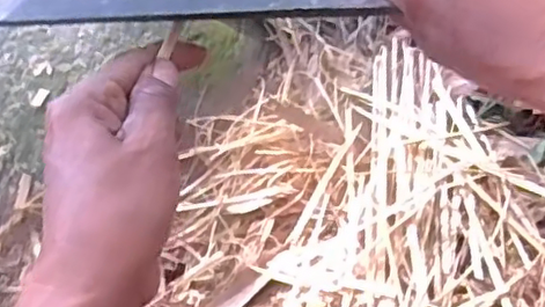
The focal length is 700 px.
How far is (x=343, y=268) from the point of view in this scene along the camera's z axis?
747 mm

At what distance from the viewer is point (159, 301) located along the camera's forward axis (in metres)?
0.768

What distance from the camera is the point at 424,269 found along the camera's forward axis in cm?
70.0

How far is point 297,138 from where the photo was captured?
828 mm

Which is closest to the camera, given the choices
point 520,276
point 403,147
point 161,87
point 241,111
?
point 161,87

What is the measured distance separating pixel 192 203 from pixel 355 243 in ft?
0.669

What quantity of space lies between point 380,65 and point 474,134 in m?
0.156

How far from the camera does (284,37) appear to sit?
932 millimetres

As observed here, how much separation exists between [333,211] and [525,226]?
21.0cm

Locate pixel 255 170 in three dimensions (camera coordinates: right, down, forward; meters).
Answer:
(-0.020, 0.020, 0.827)

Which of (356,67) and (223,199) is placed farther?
(356,67)

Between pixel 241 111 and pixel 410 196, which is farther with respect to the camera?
pixel 241 111

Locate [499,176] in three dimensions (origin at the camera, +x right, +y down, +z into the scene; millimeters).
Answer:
(249, 26, 757)

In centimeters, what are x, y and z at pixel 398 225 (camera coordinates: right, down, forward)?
(13.3, 7.6, 73.6)

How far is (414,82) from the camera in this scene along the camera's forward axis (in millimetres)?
861

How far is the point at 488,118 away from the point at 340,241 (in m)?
0.241

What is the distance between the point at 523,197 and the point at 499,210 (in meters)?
0.032

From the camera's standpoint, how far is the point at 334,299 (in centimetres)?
73.2

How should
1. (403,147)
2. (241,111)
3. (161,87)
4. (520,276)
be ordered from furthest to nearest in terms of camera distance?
(241,111) > (403,147) > (520,276) > (161,87)

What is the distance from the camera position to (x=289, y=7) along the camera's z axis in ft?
1.086

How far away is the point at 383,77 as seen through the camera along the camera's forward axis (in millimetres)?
874

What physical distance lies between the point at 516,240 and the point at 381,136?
193 mm

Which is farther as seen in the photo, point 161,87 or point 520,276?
point 520,276
